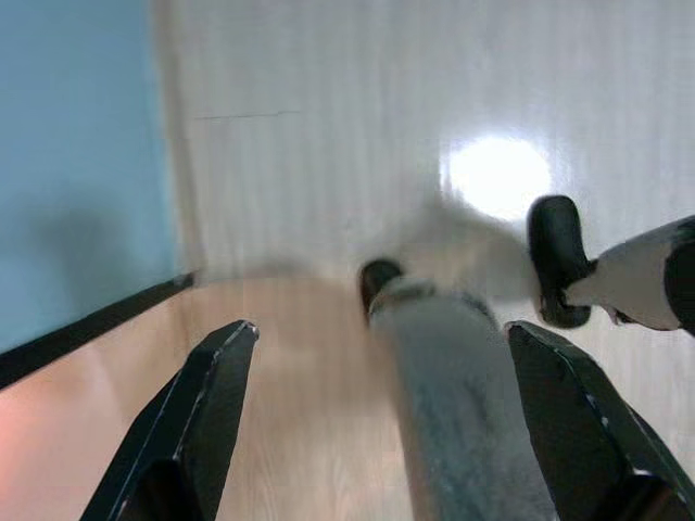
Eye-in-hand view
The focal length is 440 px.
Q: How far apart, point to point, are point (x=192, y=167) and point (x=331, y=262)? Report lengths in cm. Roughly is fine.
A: approx. 23 cm
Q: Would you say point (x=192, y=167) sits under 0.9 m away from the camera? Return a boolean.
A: true
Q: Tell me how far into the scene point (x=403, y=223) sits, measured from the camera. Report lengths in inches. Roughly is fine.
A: approx. 25 in
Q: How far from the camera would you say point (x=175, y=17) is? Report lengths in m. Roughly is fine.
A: approx. 0.59 m
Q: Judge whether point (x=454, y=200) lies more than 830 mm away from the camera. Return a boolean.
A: false
